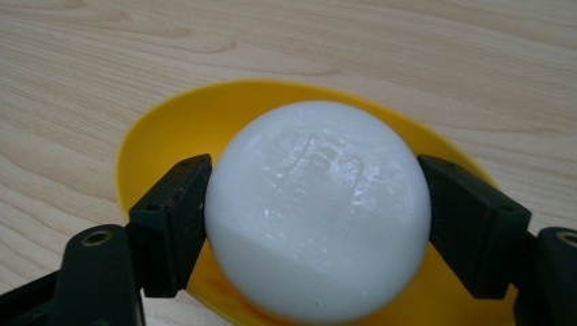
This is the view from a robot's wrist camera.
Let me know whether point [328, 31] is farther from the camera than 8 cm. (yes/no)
yes
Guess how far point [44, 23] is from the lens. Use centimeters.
~19.8 cm
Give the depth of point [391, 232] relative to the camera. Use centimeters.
~6.7 cm
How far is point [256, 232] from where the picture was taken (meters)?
~0.067 m
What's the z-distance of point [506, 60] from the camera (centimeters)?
~16.3 cm
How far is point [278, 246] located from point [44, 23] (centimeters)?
~23.8 cm
